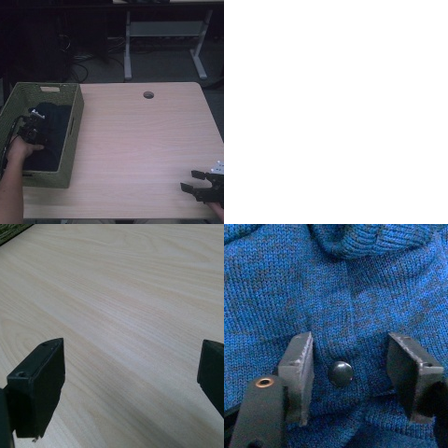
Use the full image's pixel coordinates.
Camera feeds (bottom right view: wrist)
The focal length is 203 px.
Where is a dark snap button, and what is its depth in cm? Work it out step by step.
Location: (341, 374)
Edges: (340, 361), (340, 386)
Apparent span = 386 - 361 = 25 px
Real span: about 1.1 cm
Depth = focal length * real span / apparent span = 203 * 1.1 / 25 = 8.9 cm
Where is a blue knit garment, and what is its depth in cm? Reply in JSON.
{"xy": [276, 294], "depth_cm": 9.8}
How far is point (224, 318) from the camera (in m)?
0.10
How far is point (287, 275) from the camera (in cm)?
9.8
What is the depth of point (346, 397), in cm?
9.4
